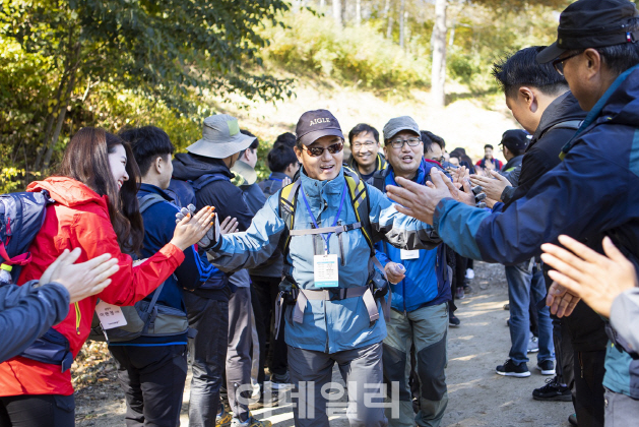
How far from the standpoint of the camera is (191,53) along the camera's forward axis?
7377mm

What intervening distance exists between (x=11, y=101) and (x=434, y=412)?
23.3 ft

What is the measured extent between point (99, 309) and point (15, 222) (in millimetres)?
706

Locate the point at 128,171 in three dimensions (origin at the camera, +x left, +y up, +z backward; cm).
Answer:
(110, 24, -318)

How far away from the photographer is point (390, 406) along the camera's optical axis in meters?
4.19

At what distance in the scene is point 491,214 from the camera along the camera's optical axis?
83.6 inches

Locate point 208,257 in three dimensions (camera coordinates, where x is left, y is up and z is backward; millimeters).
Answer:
(642, -256, -3207)

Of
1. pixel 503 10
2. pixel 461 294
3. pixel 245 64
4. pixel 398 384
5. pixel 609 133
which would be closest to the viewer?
pixel 609 133

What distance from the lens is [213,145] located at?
4.83 meters

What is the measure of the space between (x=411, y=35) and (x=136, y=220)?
115 ft

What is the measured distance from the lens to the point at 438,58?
25.6 metres

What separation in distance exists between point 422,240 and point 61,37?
6.04 metres

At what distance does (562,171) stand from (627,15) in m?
0.70

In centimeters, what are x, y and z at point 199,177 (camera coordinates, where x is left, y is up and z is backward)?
(102, 31, -469)

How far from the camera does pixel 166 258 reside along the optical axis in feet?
9.51

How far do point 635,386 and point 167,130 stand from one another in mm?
8197

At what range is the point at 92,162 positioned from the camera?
2.84m

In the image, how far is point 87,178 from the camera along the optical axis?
2826 millimetres

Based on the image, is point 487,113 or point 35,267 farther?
point 487,113

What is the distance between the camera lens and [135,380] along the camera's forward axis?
3.29 meters

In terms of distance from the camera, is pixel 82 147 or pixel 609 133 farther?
pixel 82 147

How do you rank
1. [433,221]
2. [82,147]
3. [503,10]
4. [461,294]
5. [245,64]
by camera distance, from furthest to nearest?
[503,10], [245,64], [461,294], [82,147], [433,221]
